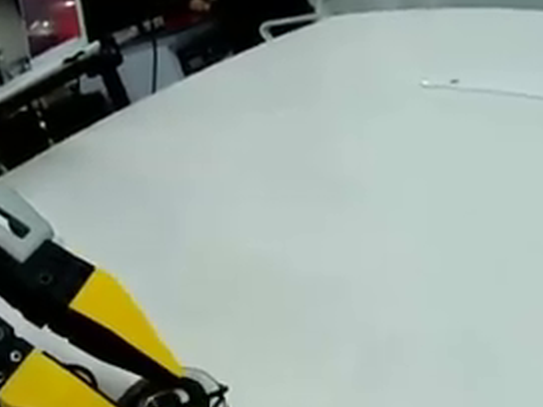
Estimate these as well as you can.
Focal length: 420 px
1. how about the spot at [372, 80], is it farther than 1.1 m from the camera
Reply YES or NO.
NO
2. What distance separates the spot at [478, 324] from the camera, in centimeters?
approx. 15.7 cm
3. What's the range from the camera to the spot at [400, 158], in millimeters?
approx. 293 mm
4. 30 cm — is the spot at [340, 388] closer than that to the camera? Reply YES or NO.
YES
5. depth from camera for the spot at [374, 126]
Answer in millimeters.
approx. 353 mm
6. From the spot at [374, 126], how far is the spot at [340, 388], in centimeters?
approx. 25.2 cm
